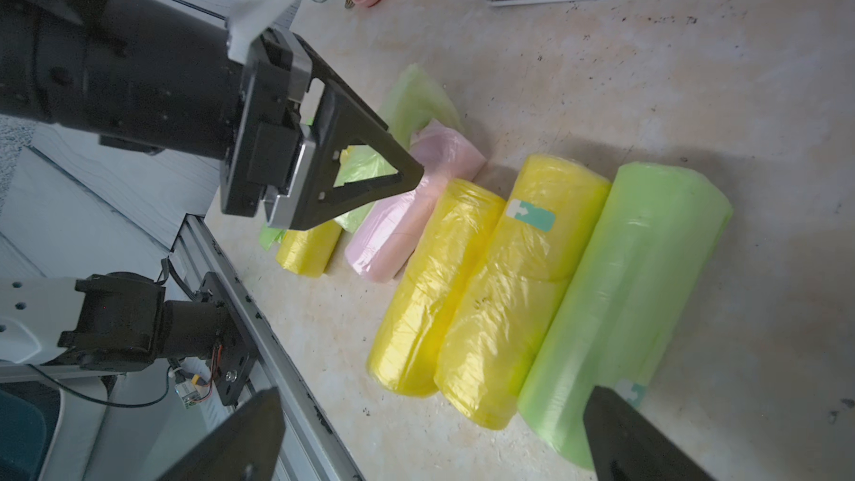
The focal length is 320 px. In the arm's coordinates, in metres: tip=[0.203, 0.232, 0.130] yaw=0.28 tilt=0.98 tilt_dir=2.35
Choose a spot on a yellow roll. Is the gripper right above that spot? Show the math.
Yellow roll: at (542, 233)
Spot straight below the gripper: (531, 375)
Error right in the image ~ 0.014 m
Error up in the image ~ 0.062 m
Image right, in the arm's axes = (cos(yaw), sin(yaw)) = (cos(0.28), sin(0.28)) = (0.961, 0.276)
Image up, in the arm's axes = (-sin(yaw), cos(yaw)) = (-0.276, 0.961)
Move = error right * image right + error up * image up = 0.014 * (0.961, 0.276) + 0.062 * (-0.276, 0.961) = (-0.004, 0.063) m
Goal = tip + move = (0.203, 0.232) + (-0.004, 0.063) = (0.199, 0.295) m
Length of the move = sqrt((-0.004)**2 + 0.063**2) = 0.063 m
Lined up (within 0.02 m)? 0.063 >= 0.02, so no
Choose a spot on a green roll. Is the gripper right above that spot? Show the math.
Green roll: at (665, 215)
Spot straight below the gripper: (531, 375)
Error right in the image ~ 0.065 m
Error up in the image ~ 0.061 m
Image right, in the arm's axes = (cos(yaw), sin(yaw)) = (cos(0.28), sin(0.28)) = (0.961, 0.276)
Image up, in the arm's axes = (-sin(yaw), cos(yaw)) = (-0.276, 0.961)
Move = error right * image right + error up * image up = 0.065 * (0.961, 0.276) + 0.061 * (-0.276, 0.961) = (0.046, 0.077) m
Goal = tip + move = (0.203, 0.232) + (0.046, 0.077) = (0.249, 0.309) m
Length of the move = sqrt(0.046**2 + 0.077**2) = 0.090 m
Lined up (within 0.02 m)? 0.090 >= 0.02, so no
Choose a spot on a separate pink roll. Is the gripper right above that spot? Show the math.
Separate pink roll: at (384, 242)
Spot straight below the gripper: (531, 375)
Error right in the image ~ -0.106 m
Error up in the image ~ 0.077 m
Image right, in the arm's axes = (cos(yaw), sin(yaw)) = (cos(0.28), sin(0.28)) = (0.961, 0.276)
Image up, in the arm's axes = (-sin(yaw), cos(yaw)) = (-0.276, 0.961)
Move = error right * image right + error up * image up = -0.106 * (0.961, 0.276) + 0.077 * (-0.276, 0.961) = (-0.123, 0.045) m
Goal = tip + move = (0.203, 0.232) + (-0.123, 0.045) = (0.080, 0.277) m
Length of the move = sqrt((-0.123)**2 + 0.045**2) = 0.131 m
Lined up (within 0.02 m)? 0.131 >= 0.02, so no
